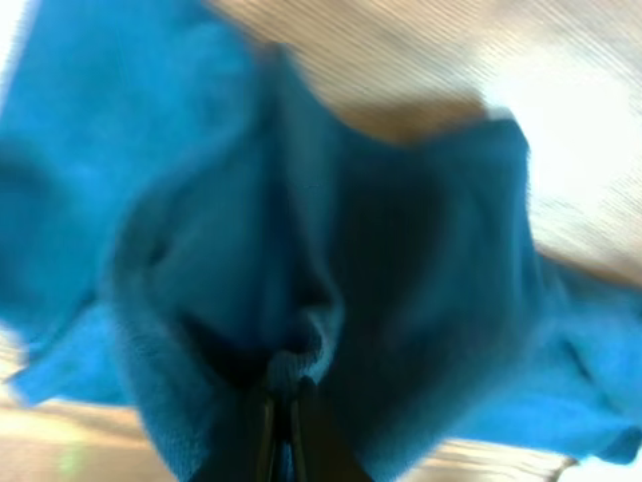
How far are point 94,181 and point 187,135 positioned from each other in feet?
0.169

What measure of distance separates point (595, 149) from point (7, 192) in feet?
1.114

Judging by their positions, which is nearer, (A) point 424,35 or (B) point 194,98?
(B) point 194,98

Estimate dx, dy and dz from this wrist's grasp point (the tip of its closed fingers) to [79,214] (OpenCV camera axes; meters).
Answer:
(-0.108, -0.047, 0.106)

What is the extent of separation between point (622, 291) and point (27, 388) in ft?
1.452

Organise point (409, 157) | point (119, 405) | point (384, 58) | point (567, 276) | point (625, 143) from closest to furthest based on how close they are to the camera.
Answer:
point (384, 58)
point (409, 157)
point (119, 405)
point (625, 143)
point (567, 276)

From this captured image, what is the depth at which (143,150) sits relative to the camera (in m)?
0.189

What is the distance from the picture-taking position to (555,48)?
0.244 meters

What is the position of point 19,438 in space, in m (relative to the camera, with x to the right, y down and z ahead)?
(-0.197, 0.129, 0.267)

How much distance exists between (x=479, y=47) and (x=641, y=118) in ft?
0.458

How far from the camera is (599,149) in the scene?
29.4cm

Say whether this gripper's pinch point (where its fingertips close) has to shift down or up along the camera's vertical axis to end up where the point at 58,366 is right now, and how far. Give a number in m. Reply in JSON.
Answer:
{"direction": "down", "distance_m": 0.036}

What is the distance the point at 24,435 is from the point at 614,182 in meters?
0.435

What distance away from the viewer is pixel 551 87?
10.09 inches

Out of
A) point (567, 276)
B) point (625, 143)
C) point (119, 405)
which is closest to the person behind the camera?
point (119, 405)

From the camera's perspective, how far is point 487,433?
0.450 meters

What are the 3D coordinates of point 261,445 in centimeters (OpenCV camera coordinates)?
(-0.9, 3.0, 6.3)

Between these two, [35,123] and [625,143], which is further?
[625,143]

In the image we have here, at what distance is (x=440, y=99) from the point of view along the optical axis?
0.237 metres

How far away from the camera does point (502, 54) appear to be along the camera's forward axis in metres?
0.235

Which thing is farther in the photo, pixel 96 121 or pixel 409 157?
pixel 409 157

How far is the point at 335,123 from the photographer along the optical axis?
219 mm

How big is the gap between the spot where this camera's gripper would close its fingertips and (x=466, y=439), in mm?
422

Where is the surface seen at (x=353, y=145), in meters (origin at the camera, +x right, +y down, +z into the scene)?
(0.017, -0.049, 0.227)

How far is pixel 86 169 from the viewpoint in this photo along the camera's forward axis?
7.52 inches

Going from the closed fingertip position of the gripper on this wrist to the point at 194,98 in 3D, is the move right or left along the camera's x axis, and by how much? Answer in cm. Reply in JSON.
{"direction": "left", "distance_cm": 4.5}

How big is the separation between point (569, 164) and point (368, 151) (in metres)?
0.149
